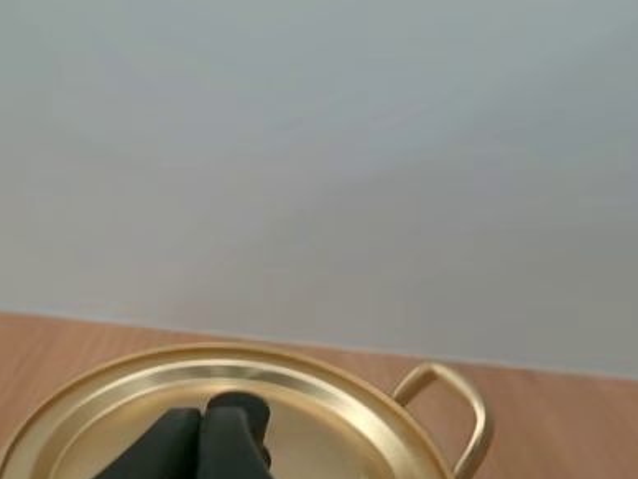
What's the depth of point x=337, y=145 in this frame? A rough figure will do. Reply in plain English.
=> About 396 mm from the camera.
Distance from point x=235, y=165 to point x=296, y=145? A rough figure will do. Reply in plain English.
=> 40 mm
For this image, determine the depth of point x=619, y=422. A rough figure will do. Reply in plain English.
=> Around 416 mm.
In three-dimensional space, how far apart are point x=619, y=422 and point x=120, y=96? A rough figure will do. Reply in plain English.
=> Close to 372 mm.
I'd like the distance from the camera to point x=296, y=145. A rough figure will do. Reply in plain English.
=> 394 mm from the camera.
Is point x=96, y=394 less than 200 mm away from where the picture was taken?
=> no
Please report the distance between the lens and point x=120, y=96. A rough figure will do. Reply in plain English.
=> About 375 mm from the camera.
distance camera point x=395, y=298
A rough figure will do. Reply in plain English.
=> Approximately 448 mm.
